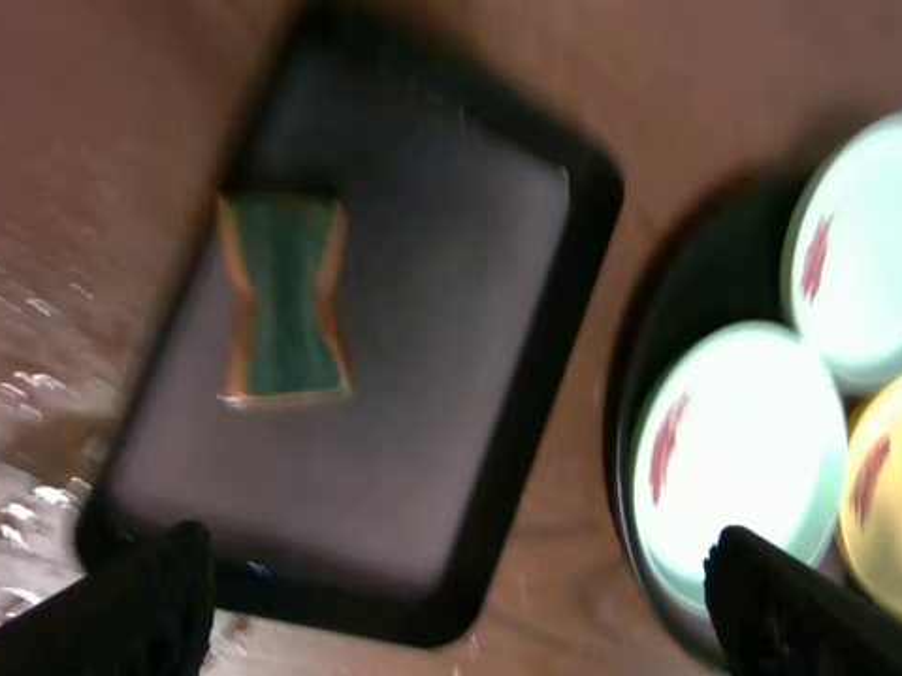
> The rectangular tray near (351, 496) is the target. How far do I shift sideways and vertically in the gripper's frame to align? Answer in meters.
Left 0.056 m, down 0.137 m
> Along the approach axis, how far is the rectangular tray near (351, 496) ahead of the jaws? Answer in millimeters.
~175 mm
